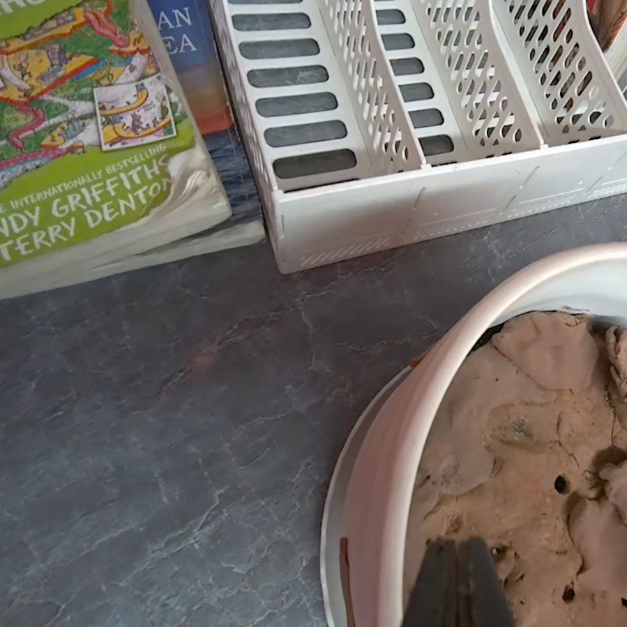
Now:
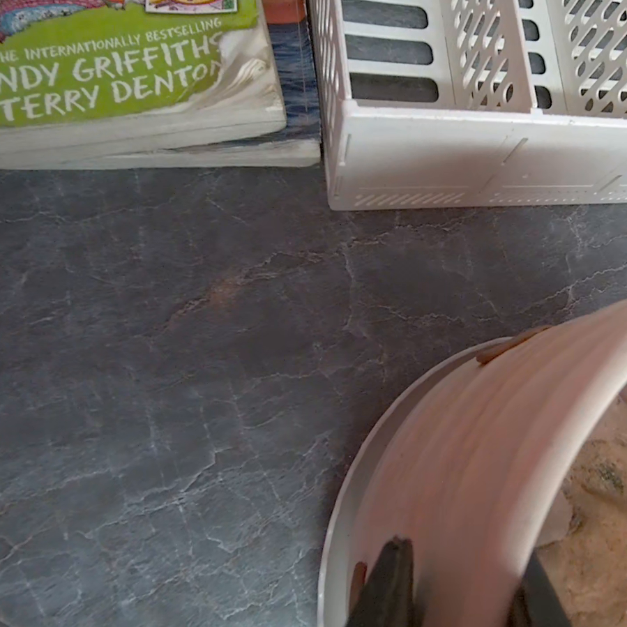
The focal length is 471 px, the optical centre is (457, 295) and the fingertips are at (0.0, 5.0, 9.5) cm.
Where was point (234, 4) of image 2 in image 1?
[173, 130]
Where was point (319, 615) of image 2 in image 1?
[326, 608]
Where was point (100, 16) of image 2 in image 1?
[66, 162]
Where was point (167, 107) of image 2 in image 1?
[133, 223]
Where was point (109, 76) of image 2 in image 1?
[81, 208]
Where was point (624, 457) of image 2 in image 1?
[529, 412]
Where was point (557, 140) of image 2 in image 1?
[449, 183]
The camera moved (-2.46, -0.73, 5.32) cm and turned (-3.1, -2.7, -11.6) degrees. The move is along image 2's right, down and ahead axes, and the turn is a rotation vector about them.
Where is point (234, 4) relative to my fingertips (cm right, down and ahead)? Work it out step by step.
In image 1: (173, 130)
Lens distortion: small, but non-square pixels can throw off triangulation
Estimated depth ≈ 21.1 cm
Right of the camera ≈ -10.0 cm
Down from the camera ≈ -12.3 cm
From the fingertips = (right, down, depth) − fingertips = (-10.0, -12.3, 21.1) − (0.0, 5.0, 9.5) = (-10.0, -17.3, 11.6) cm
Between the fingers? no
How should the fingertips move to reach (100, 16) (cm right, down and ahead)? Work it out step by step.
In image 1: (66, 162)
Lens distortion: small, but non-square pixels can throw off triangulation
Estimated depth ≈ 20.1 cm
Right of the camera ≈ -15.3 cm
Down from the camera ≈ -11.2 cm
From the fingertips = (right, down, depth) − fingertips = (-15.3, -11.2, 20.1) − (0.0, 5.0, 9.5) = (-15.3, -16.2, 10.6) cm
Between the fingers? no
